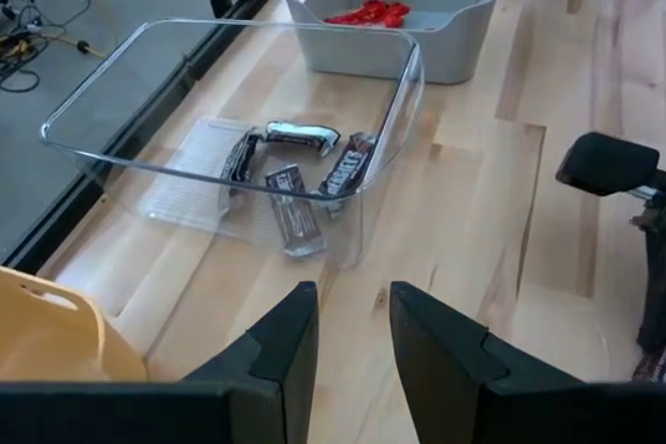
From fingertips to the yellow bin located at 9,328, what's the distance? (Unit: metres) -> 0.289
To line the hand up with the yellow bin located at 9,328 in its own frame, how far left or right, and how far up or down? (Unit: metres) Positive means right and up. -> [-0.228, -0.107]
